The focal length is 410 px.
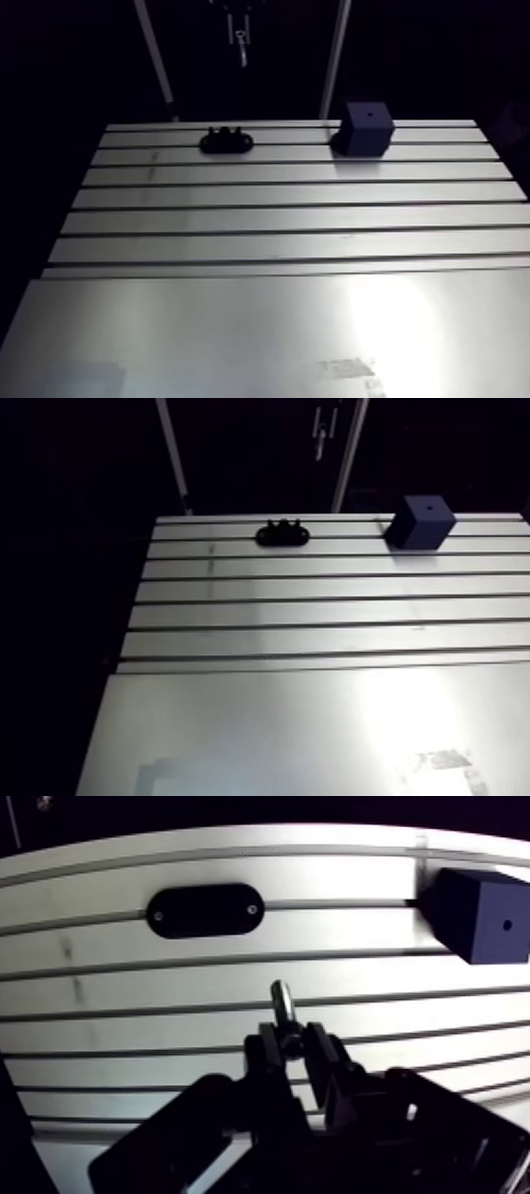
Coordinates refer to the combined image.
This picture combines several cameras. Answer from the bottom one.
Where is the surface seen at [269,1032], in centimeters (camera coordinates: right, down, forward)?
(0.2, 1.5, 16.7)

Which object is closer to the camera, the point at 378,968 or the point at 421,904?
the point at 421,904

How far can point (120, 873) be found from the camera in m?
0.333

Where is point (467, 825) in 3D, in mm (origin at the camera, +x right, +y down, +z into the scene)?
(207, -167, 346)

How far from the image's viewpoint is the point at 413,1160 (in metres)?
0.084

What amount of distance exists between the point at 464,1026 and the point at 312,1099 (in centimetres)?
20.3

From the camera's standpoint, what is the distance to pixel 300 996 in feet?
1.326

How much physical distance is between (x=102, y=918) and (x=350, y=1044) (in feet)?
0.945

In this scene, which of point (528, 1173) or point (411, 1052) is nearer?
point (411, 1052)

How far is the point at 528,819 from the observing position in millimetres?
347

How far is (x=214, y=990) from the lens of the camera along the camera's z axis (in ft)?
1.287

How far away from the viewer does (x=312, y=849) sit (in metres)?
0.347

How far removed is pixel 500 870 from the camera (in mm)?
362

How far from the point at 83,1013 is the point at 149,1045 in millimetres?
79

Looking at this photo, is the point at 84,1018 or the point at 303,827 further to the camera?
the point at 84,1018

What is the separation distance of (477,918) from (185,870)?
0.256m

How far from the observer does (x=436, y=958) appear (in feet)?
1.310
